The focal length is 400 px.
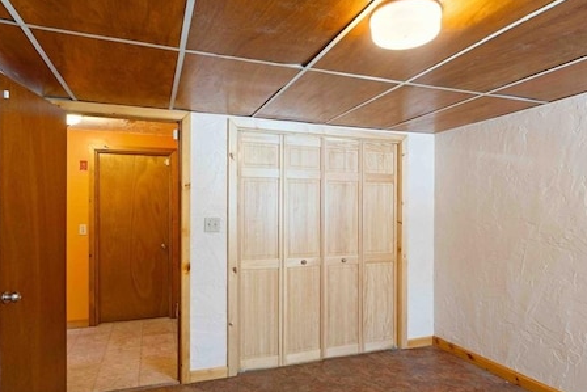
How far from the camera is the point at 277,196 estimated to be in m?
3.37

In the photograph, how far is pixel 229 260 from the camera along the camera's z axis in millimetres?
3154

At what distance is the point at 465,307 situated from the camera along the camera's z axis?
11.2 feet

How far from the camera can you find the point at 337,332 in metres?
3.51

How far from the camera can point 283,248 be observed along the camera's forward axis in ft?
11.1

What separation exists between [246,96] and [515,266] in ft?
7.58

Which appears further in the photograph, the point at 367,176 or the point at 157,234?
the point at 157,234

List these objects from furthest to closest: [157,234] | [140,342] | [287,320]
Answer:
1. [157,234]
2. [140,342]
3. [287,320]

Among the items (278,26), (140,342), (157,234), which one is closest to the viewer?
(278,26)

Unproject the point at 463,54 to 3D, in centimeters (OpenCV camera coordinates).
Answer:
(80, -66, 191)

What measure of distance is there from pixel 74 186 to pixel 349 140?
3.11m

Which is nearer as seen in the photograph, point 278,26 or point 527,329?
point 278,26

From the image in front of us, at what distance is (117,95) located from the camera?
268 cm

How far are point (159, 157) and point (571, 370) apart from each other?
4.49 m

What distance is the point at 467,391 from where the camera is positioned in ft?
9.10

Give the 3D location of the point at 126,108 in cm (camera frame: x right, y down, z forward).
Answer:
(-117, -61, 293)

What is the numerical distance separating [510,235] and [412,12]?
86.8 inches

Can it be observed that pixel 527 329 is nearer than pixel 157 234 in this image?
Yes

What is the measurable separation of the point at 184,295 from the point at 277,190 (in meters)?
1.11

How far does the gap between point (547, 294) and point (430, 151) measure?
1.67 m

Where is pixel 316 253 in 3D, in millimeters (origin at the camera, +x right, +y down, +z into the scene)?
(203, 507, 3475)

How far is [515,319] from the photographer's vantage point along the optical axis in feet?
9.61

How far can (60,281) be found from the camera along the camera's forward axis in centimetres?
260
